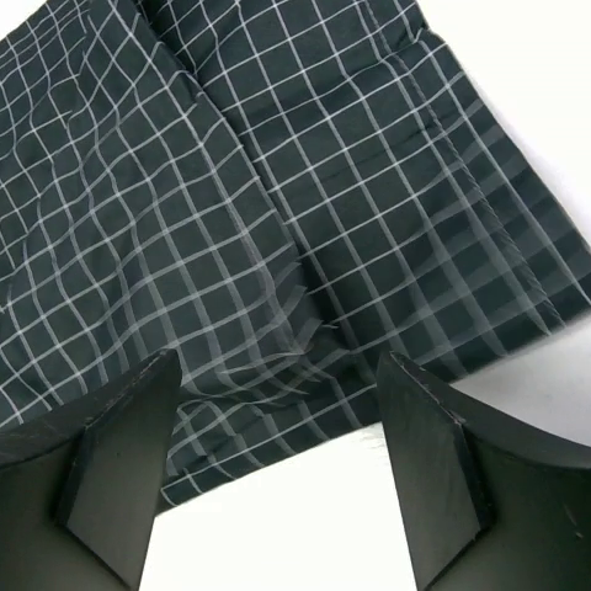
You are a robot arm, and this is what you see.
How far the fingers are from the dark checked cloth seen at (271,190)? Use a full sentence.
The separation between the fingertips and the dark checked cloth seen at (271,190) measures 10.4 cm.

